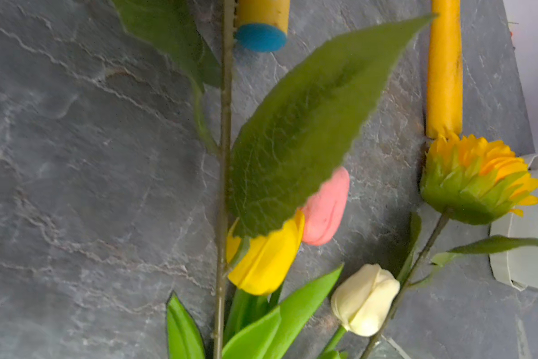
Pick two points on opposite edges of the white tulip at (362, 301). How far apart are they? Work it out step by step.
True size ≈ 4.3 cm
Opposite edges: (346, 329), (382, 269)
Size in pixels = √((382 − 346)² + (329 − 269)²) = 70 px
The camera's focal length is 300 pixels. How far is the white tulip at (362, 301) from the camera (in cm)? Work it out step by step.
Depth = focal length × true size ÷ size in pixels = 300 × 4.3 ÷ 70 = 18.4 cm
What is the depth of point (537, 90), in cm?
39.0
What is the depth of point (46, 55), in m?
0.112
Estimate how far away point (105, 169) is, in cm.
12.7
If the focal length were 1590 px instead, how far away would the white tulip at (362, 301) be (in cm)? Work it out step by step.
Depth = focal length × true size ÷ size in pixels = 1590 × 4.3 ÷ 70 = 97.7 cm
